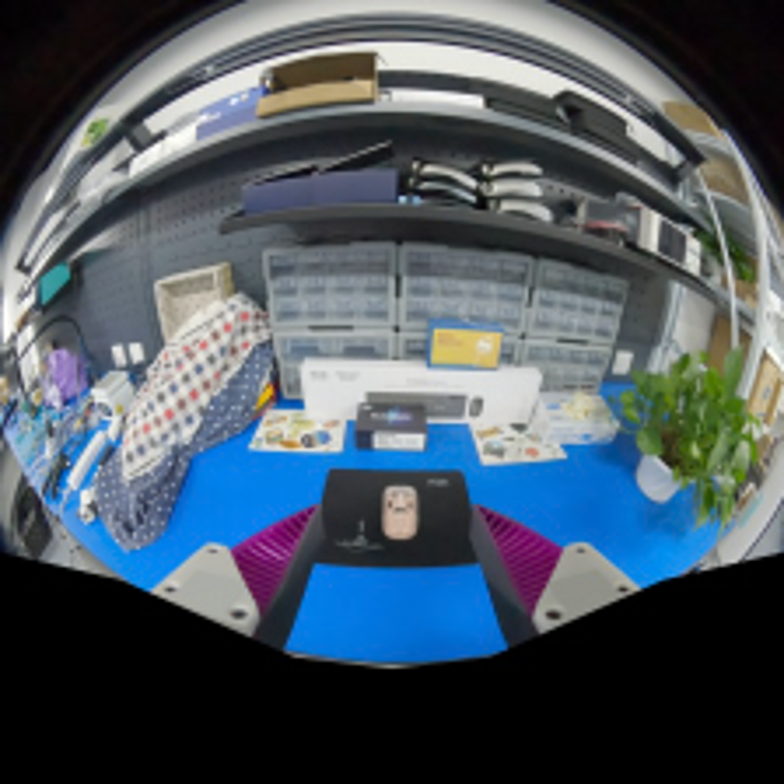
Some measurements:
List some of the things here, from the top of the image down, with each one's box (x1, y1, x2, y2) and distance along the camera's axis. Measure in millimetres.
dark blue box: [242, 168, 399, 214]; 432 mm
clear plastic container: [262, 242, 396, 329]; 617 mm
white woven basket: [154, 262, 234, 343]; 756 mm
polka dot cloth: [122, 294, 270, 480]; 524 mm
yellow and blue box: [427, 318, 504, 371]; 603 mm
clear plastic container: [396, 332, 522, 364]; 677 mm
clear plastic container: [518, 340, 612, 392]; 693 mm
small dark box: [354, 402, 427, 452]; 621 mm
illustrated paper card: [248, 410, 346, 455]; 672 mm
illustrated paper card: [472, 424, 567, 466]; 648 mm

